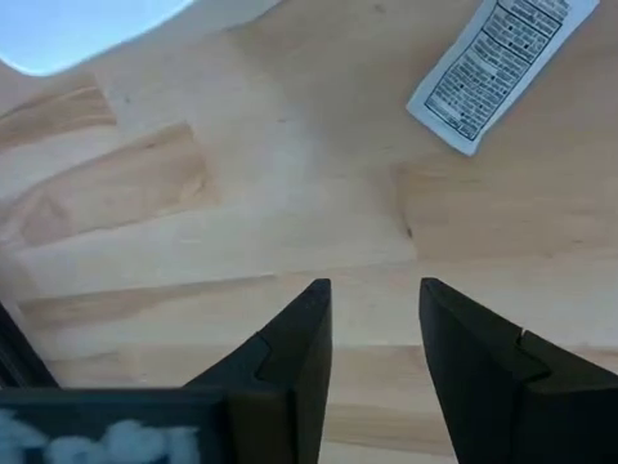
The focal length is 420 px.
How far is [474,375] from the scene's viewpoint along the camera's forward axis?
73 mm

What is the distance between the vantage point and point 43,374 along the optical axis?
453 millimetres

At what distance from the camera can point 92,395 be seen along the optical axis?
3.7 centimetres

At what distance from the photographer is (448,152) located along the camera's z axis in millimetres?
152

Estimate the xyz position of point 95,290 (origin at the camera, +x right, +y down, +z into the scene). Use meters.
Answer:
(-0.161, 0.045, 0.333)

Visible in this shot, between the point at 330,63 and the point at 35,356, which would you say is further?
the point at 35,356

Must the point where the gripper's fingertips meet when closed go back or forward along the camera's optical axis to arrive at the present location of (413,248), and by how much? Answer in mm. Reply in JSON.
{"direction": "forward", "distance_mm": 70}

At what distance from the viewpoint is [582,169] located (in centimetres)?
13.2

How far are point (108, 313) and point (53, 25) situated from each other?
10.35 inches

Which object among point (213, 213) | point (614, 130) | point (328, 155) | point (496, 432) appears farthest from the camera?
point (213, 213)

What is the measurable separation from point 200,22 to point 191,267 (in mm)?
138

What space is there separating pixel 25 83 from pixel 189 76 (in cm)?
12.9

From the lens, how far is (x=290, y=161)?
19.0cm

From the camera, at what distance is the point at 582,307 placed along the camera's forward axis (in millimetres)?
152

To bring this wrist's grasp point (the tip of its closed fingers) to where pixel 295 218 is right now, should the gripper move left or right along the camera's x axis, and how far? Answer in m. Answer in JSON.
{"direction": "left", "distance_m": 0.026}

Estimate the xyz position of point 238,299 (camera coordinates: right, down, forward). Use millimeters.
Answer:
(-41, 40, 253)

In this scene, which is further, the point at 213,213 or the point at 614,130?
the point at 213,213

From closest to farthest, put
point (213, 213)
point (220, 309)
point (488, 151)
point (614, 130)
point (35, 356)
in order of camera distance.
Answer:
1. point (614, 130)
2. point (488, 151)
3. point (213, 213)
4. point (220, 309)
5. point (35, 356)

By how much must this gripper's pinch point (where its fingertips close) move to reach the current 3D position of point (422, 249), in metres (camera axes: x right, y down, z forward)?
(0.029, -0.011, 0.068)

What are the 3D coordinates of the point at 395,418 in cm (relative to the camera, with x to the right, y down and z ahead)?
(4.9, 10.5, 23.2)

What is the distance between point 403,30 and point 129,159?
0.555ft

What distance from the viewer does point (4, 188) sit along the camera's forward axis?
0.330 metres

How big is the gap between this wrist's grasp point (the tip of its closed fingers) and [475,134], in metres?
0.072

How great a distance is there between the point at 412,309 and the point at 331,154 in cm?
8.1

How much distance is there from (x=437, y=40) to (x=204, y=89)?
0.108 metres

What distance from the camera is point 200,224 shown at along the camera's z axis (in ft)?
0.785

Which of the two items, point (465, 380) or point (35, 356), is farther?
point (35, 356)
